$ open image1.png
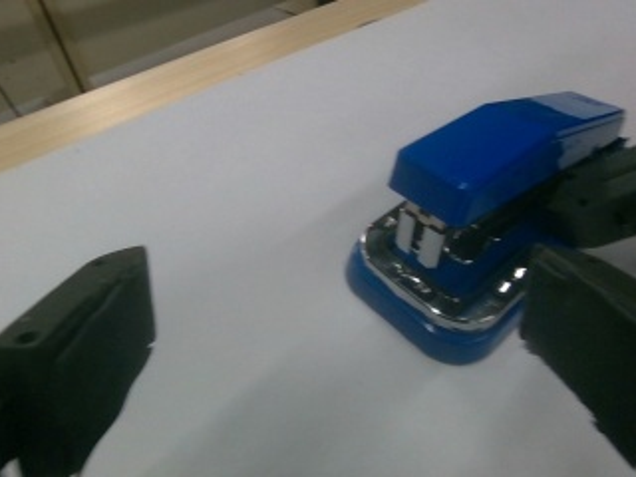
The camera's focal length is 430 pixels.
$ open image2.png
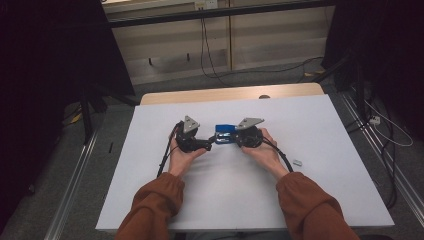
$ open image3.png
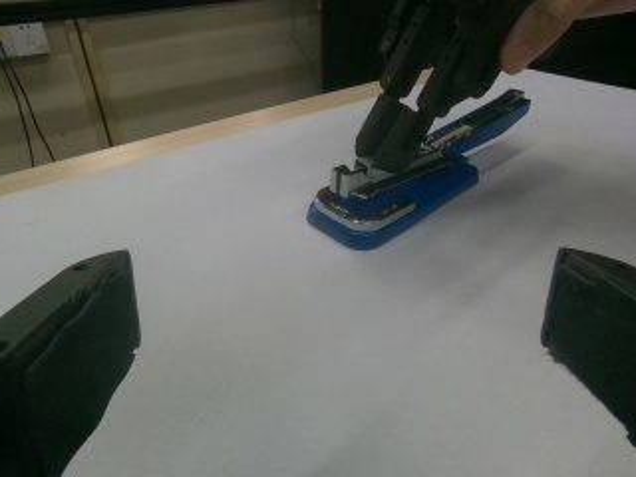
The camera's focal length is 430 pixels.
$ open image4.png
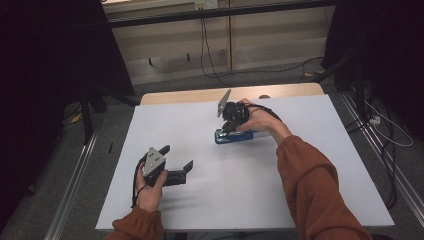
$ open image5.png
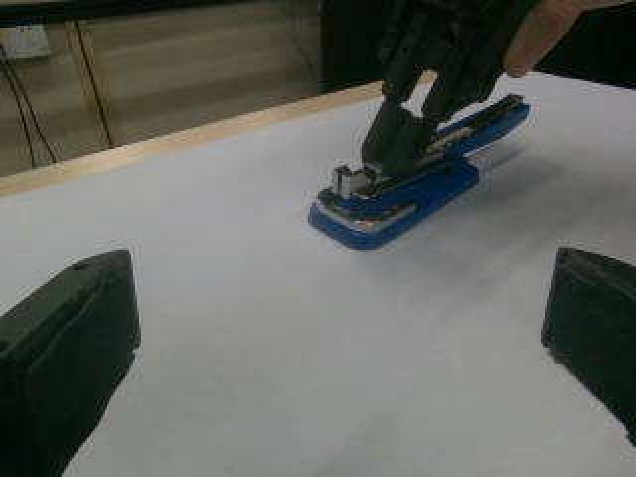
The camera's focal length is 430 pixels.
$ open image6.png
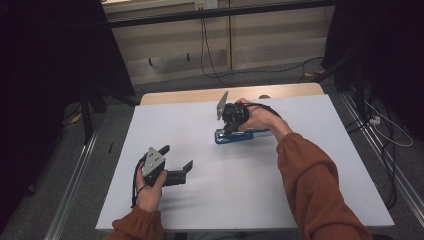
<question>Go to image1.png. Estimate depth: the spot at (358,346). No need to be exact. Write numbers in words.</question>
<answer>fourteen centimetres</answer>
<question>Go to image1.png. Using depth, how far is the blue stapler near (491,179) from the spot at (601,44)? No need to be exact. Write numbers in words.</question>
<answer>twenty-four centimetres</answer>
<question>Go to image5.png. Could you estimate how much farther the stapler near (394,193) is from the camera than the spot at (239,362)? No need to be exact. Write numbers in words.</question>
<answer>nine centimetres</answer>
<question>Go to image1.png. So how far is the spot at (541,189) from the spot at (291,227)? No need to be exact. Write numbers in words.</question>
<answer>nine centimetres</answer>
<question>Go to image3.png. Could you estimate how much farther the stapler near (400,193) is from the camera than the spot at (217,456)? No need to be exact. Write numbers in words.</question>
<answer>twelve centimetres</answer>
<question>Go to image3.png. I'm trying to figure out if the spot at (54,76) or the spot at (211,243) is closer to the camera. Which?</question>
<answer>the spot at (211,243)</answer>
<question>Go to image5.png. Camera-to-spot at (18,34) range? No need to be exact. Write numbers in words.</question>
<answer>one hundred nine centimetres</answer>
